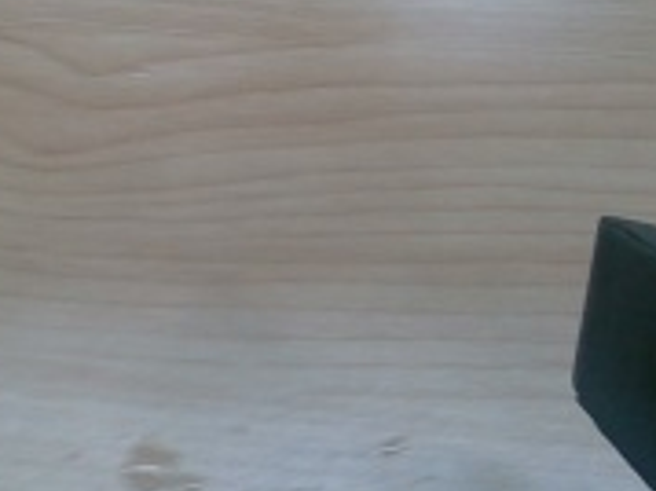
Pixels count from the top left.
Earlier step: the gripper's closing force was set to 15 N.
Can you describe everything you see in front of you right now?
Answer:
I see a pale wooden surface with wavy horizontal grain filling almost the whole view, with some blotchy marks near the bottom. A dark, angular shape, probably part of my gripper, comes in from the right edge. I can't see any other objects on the wood.
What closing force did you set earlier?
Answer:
15 N
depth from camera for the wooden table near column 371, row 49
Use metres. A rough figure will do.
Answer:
0.19
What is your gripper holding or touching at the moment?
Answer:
Nothing that I can see.
